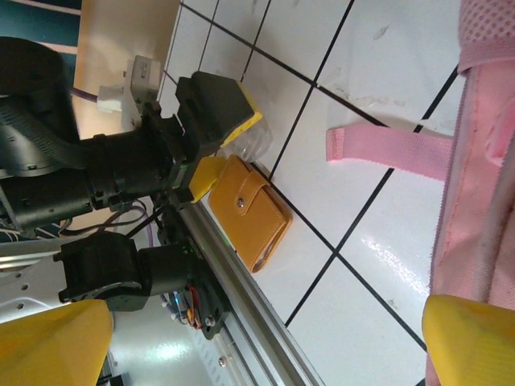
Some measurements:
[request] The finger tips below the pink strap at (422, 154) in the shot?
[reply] Yes
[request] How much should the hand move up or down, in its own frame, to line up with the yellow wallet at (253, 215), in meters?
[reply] 0.083 m down
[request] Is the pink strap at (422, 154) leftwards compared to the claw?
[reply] No
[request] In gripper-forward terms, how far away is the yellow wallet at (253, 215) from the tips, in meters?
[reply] 0.203 m
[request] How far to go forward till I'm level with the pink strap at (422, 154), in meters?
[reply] 0.114 m
